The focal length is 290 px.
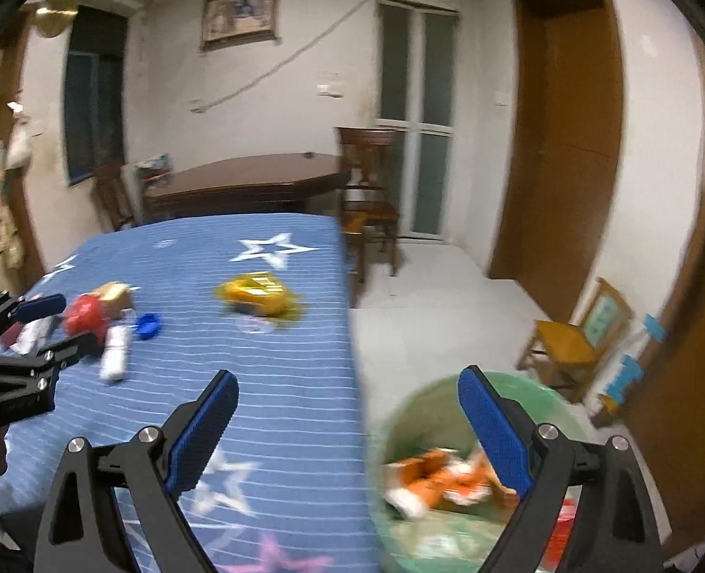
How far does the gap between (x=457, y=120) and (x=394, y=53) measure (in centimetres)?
74.6

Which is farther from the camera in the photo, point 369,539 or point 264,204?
point 264,204

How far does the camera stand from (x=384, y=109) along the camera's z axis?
6.455 ft

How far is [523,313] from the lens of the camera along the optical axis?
1586 millimetres

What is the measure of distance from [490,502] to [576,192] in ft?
5.41

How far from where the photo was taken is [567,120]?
3.761 ft

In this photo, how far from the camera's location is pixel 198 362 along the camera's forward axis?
282 mm

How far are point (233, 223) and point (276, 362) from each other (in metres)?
0.46

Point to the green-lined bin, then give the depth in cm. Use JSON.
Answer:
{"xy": [423, 419], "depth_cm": 27.7}

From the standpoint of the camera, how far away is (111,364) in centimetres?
24.0

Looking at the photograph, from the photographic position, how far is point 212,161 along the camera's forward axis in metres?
2.00

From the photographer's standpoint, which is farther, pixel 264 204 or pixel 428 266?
pixel 428 266

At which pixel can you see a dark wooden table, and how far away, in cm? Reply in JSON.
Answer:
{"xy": [247, 181], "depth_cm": 108.9}

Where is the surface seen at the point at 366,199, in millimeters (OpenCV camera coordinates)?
(107, -682, 2225)

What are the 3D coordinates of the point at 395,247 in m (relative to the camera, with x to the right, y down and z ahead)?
(0.278, -0.254, 1.886)

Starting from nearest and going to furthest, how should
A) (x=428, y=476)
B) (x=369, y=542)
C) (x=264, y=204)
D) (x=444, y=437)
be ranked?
(x=369, y=542), (x=428, y=476), (x=444, y=437), (x=264, y=204)

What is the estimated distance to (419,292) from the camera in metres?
1.77

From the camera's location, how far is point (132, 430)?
19.9 cm

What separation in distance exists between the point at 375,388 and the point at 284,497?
39.26 inches
